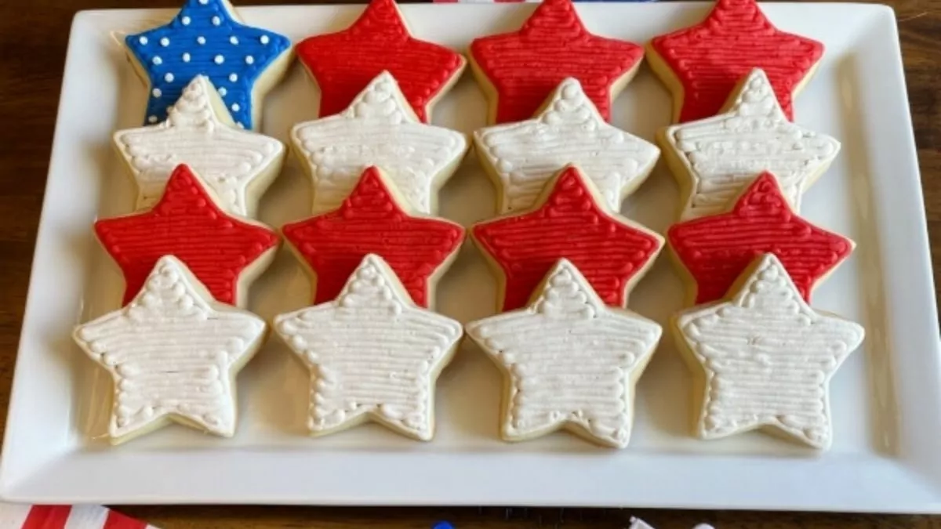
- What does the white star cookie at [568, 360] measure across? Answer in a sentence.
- In reality, the white star cookie at [568, 360] is 7 cm wide.
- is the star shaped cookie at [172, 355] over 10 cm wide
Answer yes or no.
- No.
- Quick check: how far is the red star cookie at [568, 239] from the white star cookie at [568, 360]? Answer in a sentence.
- The red star cookie at [568, 239] and the white star cookie at [568, 360] are 5 cm apart.
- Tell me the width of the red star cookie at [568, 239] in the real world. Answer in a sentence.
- To grasp the red star cookie at [568, 239], the gripper must open about 8 cm.
